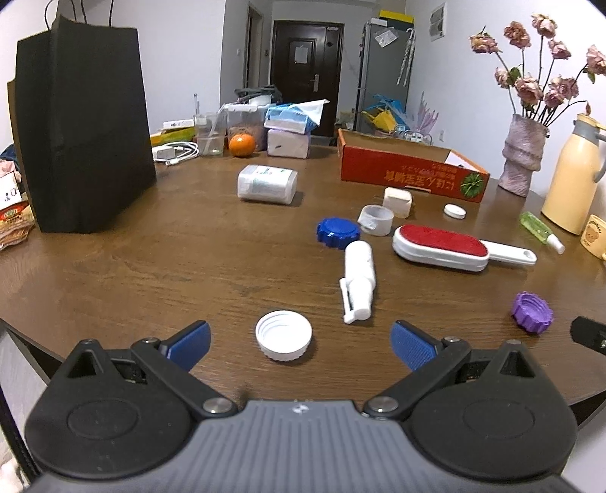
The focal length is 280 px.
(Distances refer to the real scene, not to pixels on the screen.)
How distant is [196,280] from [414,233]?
0.819 ft

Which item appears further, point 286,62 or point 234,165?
point 286,62

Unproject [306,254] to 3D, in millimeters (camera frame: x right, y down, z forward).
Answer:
(5, 2, 318)

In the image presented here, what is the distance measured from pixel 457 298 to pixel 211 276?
0.847ft

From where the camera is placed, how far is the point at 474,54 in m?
1.189

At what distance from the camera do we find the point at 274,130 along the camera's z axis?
625 millimetres

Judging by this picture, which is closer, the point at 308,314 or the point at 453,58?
the point at 308,314

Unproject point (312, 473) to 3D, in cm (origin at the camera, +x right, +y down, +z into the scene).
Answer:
(0.2, 3.9, 3.9)

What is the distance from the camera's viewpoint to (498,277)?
0.305m

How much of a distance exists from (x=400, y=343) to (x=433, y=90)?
8.361ft

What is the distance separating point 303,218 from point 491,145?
1.374 meters

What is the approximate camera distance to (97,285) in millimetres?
244

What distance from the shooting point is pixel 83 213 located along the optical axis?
1.023 ft

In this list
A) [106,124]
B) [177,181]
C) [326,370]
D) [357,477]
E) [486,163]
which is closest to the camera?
[357,477]

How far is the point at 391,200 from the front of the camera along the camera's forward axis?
1.337ft

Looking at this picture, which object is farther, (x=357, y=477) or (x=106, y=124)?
(x=106, y=124)

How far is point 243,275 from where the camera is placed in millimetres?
281

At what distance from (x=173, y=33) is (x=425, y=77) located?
2.561 m

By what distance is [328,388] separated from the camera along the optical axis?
18.1 cm

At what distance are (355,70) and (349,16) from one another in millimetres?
1024

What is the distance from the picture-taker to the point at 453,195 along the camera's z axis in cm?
52.7

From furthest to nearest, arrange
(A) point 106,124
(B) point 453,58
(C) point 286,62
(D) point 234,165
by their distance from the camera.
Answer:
(C) point 286,62
(B) point 453,58
(D) point 234,165
(A) point 106,124

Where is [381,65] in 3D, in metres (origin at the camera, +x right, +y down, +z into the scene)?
(0.881, -2.070, 2.535)
